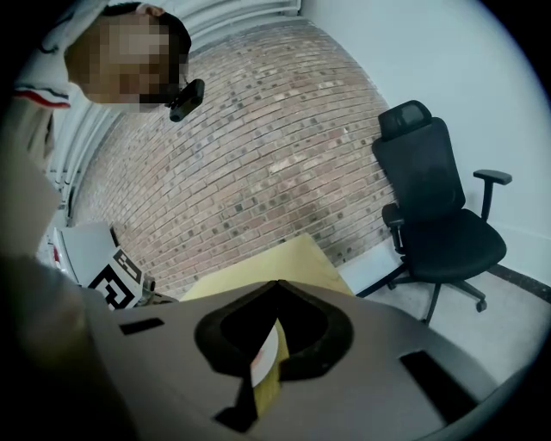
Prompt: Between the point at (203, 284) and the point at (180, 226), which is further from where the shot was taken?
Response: point at (180, 226)

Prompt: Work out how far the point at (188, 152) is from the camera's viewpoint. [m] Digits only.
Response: 0.693

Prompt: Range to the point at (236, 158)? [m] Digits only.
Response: 0.705

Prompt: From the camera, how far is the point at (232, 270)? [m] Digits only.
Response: 0.536

